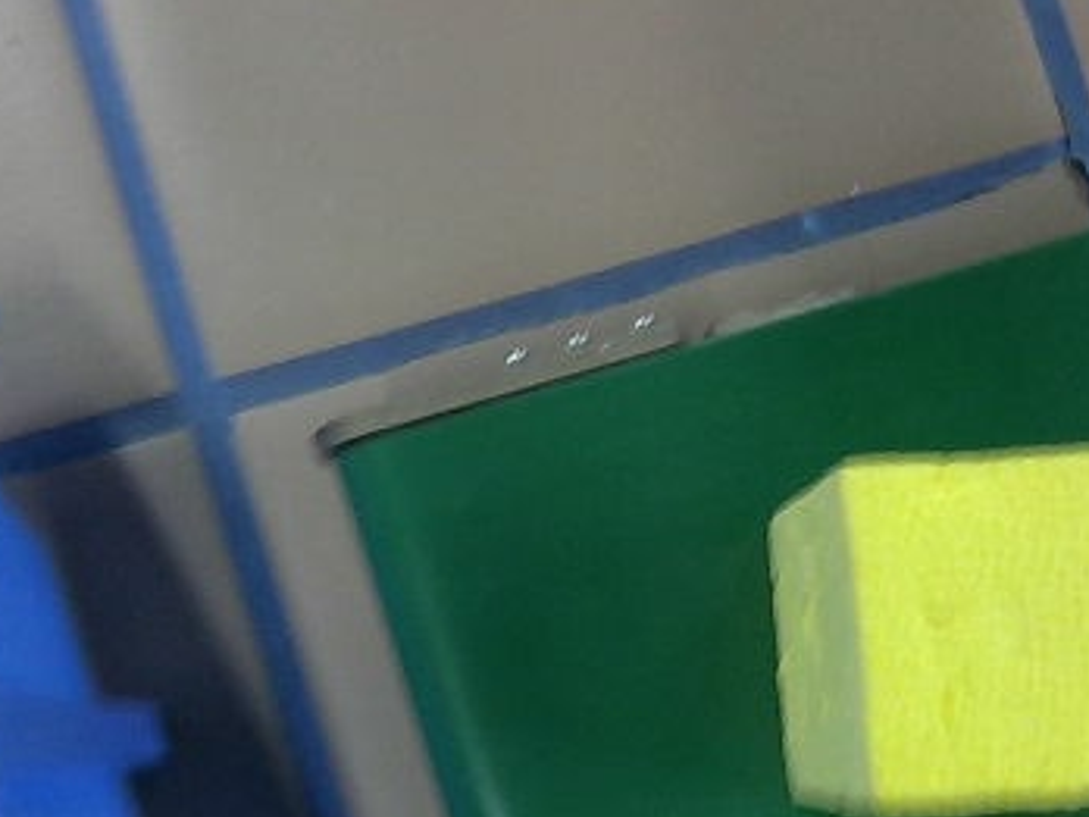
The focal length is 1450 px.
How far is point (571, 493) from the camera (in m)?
0.295
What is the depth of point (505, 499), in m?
0.294
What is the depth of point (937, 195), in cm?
37.0
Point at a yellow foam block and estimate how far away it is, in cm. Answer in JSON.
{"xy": [981, 608], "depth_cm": 26.0}
